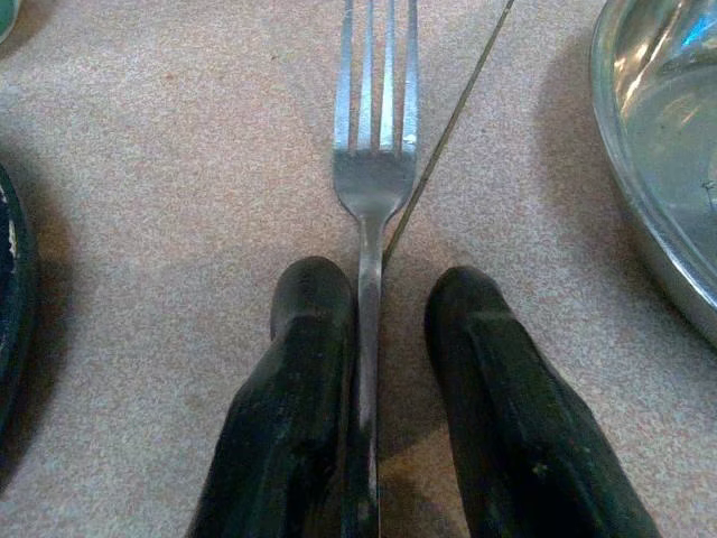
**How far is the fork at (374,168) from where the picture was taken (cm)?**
12.0 cm.

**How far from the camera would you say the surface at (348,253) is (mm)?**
113 mm.

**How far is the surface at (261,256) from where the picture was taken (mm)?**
114 mm.

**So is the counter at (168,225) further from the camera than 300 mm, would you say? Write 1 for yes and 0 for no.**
0

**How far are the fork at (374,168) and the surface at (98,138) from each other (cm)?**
8.5 cm.

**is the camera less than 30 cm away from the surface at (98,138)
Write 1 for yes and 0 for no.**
1

